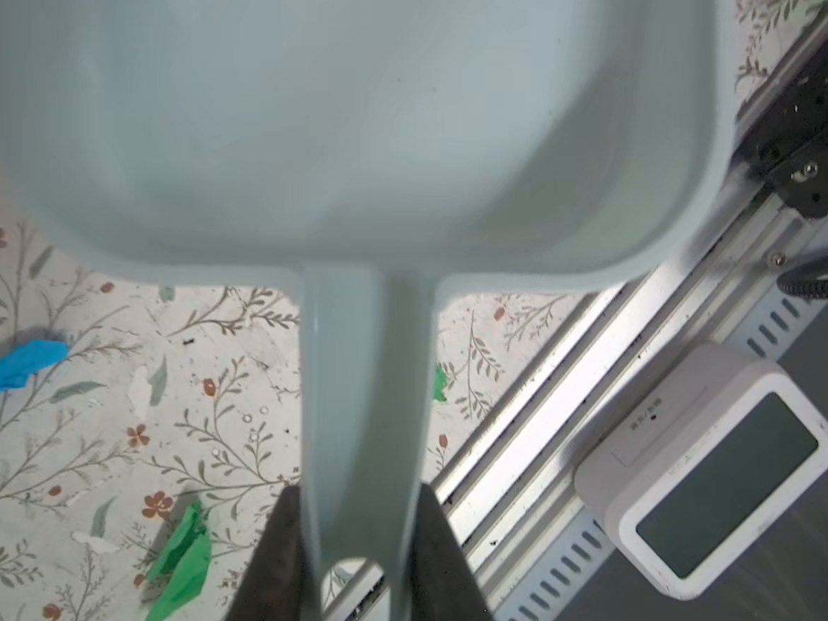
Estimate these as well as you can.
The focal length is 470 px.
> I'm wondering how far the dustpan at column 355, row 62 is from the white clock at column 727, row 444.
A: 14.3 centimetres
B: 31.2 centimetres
B
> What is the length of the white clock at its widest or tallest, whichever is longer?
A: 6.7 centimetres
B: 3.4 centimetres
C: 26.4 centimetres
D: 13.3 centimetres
D
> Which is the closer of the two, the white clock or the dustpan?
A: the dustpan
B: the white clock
A
